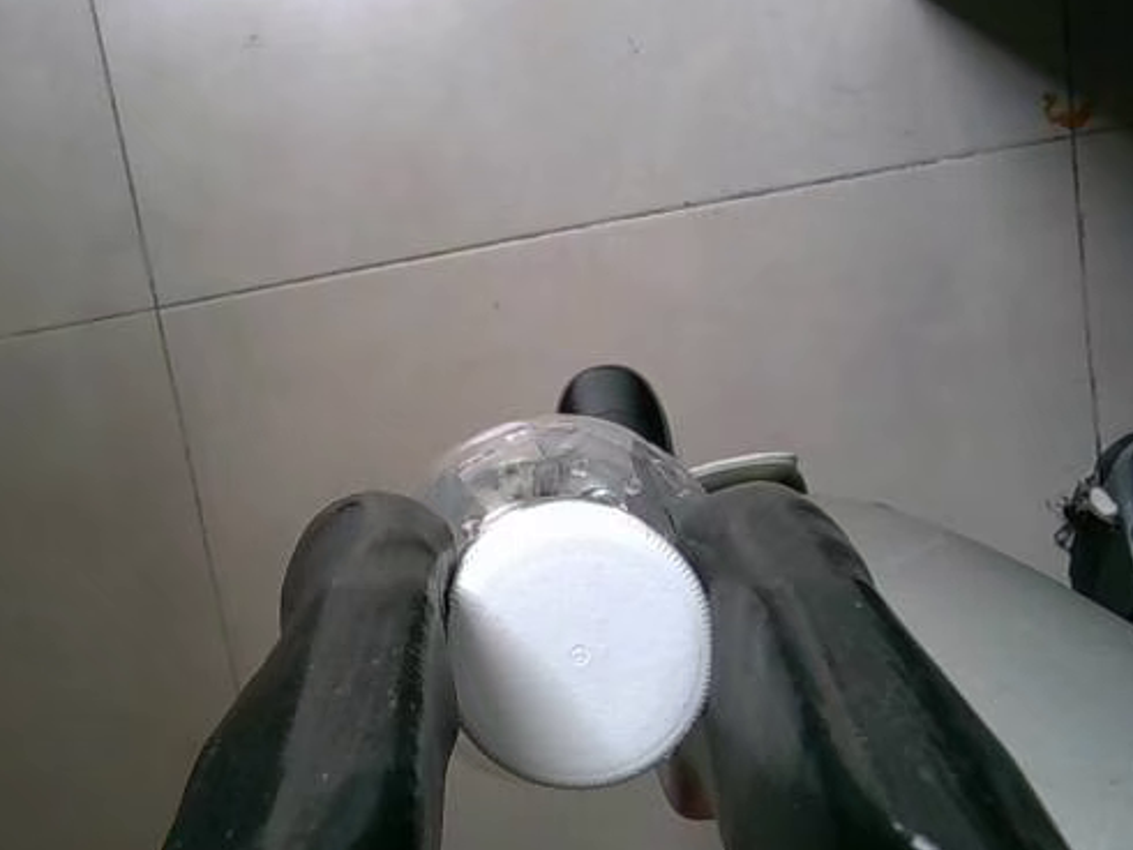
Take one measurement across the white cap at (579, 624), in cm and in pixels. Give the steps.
True span ≈ 2.7 cm
Opposite edges: (579, 500), (579, 786)
Apparent span = 786 - 500 = 286 px
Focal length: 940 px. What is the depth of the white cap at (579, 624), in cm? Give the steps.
Distance = focal length × true span / apparent span = 940 × 2.7 / 286 = 8.9 cm
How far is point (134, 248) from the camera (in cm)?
62.9
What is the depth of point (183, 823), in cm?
6.0
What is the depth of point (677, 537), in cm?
9.8
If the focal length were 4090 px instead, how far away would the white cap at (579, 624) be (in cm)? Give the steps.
Distance = focal length × true span / apparent span = 4090 × 2.7 / 286 = 38.6 cm
